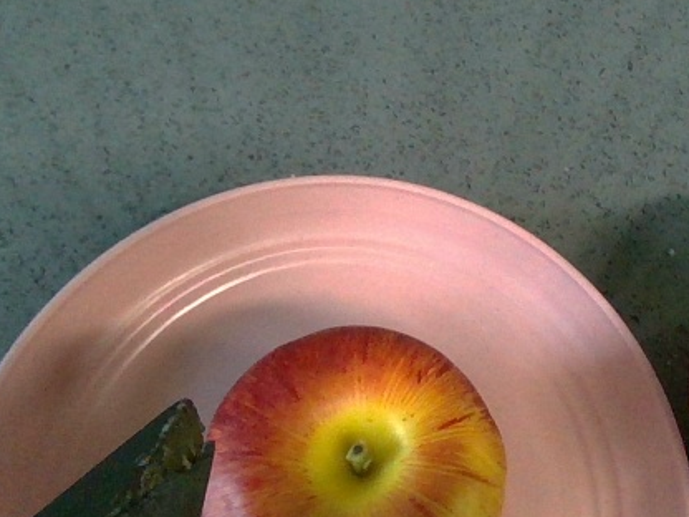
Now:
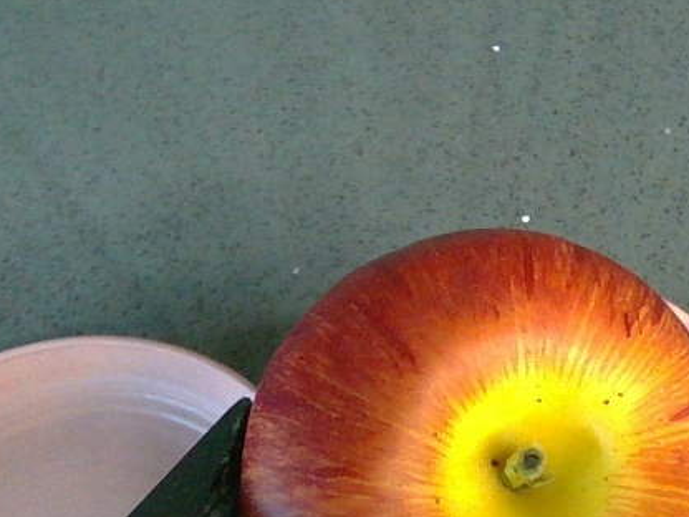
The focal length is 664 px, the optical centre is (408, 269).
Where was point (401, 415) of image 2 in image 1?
moved
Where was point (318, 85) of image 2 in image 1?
[580, 3]
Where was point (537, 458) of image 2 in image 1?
moved
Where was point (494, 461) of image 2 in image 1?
moved
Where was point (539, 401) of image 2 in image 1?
moved
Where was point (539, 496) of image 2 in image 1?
moved
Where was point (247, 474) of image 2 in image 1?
on the gripper
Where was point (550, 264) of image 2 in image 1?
moved
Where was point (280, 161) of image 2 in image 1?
[544, 68]
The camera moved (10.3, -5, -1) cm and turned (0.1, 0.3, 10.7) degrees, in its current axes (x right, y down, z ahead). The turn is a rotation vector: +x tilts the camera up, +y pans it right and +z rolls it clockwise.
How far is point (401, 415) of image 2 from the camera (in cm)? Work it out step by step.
In image 1: it moved, so can't triangulate
Depth by eye ~ 7.7 cm
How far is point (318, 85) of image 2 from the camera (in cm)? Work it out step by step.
In image 1: (580, 3)
Lens distortion: small
With the camera's turn undone = (580, 3) rotated by (-0.1, -0.3, -10.7) degrees = (524, -22)
Shift in x = 524 - 318 = 206 px
Pixels from centre = 524 - 408 = 116 px
Depth = (focal length * move right - pixels from centre * move ahead) / shift = (664 * 10.3 - 116 * (-1)) / 206 = (6839.2 - (-116)) / 206 = 6955.2 / 206 = 33.8 cm
